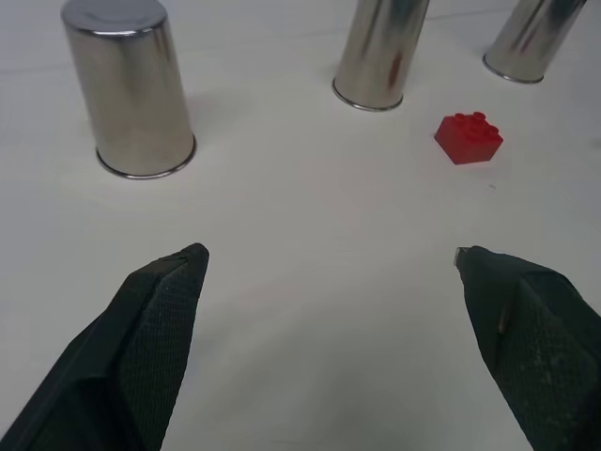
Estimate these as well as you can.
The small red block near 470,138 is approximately 4.3cm in width.
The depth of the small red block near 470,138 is 25.0cm.
